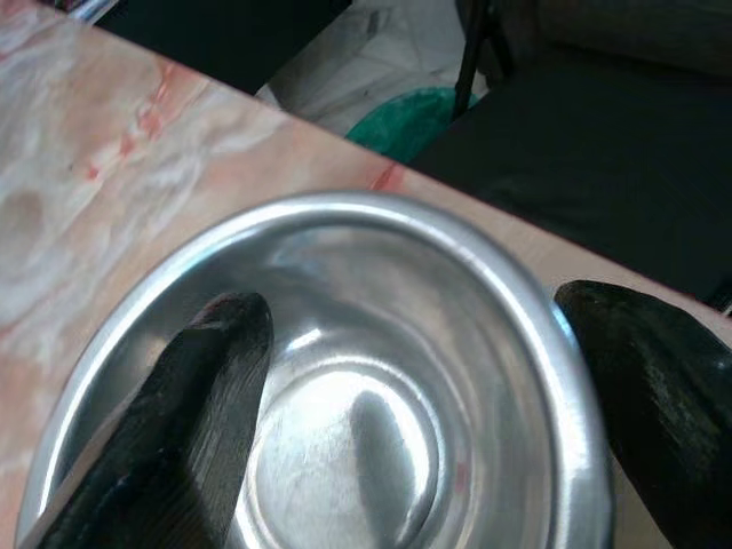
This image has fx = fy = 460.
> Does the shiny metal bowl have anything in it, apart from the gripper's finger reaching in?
No, it looks empty
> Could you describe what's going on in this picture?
A gripper with two dark fingers is straddling the rim of a shiny metal bowl on a pinkish, marble-patterned surface. Beyond the edge of that surface are a dark seat-like shape, something green lower down and a patch of pale floor.
> What is the depth value of the point at (378, 435)? No need to be exact. Say it as you would aloud.
one hundred twenty-eight millimetres
> Compute the depth of the surface at (284, 531) in camera coordinates. No need to be exact. Say it as you would aloud.
one hundred twenty-four millimetres
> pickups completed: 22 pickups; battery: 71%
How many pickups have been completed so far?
22 pickups have been completed so far.
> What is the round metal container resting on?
A pinkish marble-patterned surface
> From this vantage point, how far off is the surface at (397, 432)? No need to be exact. Say it as you would aloud.
one hundred twenty-six millimetres
